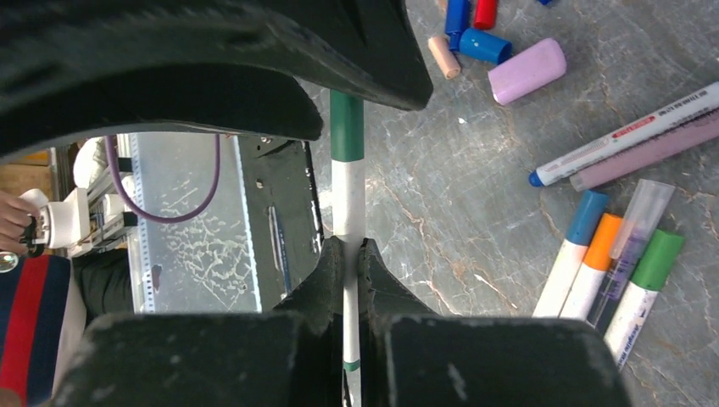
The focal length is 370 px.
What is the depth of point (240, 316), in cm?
3.5
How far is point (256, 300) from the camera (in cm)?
43.4
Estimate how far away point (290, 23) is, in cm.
7.1
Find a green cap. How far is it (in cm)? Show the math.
Position in the image: (650, 275)
Edge pixels: (644, 288), (671, 233)
Apparent size = sqrt((671 - 644)^2 + (288 - 233)^2) = 61 px
Real size ≈ 3.1 cm
Depth = focal length * real size / apparent size = 370 * 3.1 / 61 = 18.8 cm
